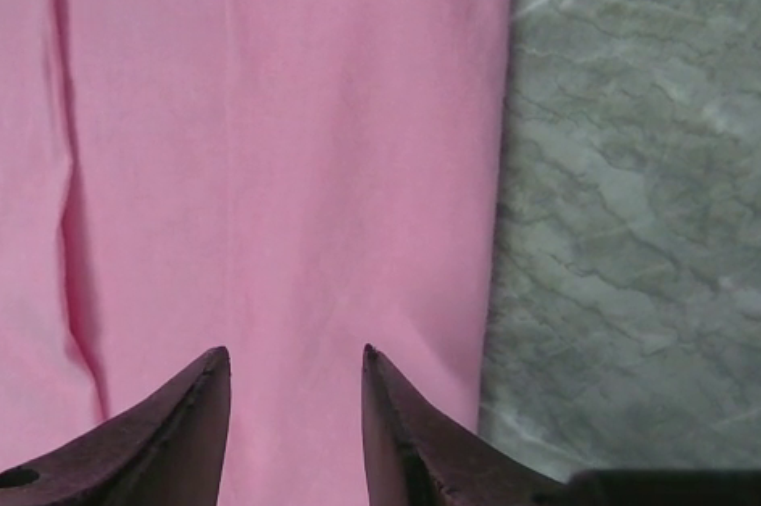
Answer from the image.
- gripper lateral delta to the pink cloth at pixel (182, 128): Left 4 centimeters.
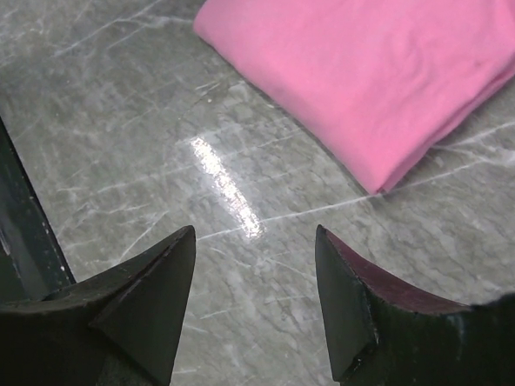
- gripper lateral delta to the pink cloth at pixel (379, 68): Right 10 centimeters.
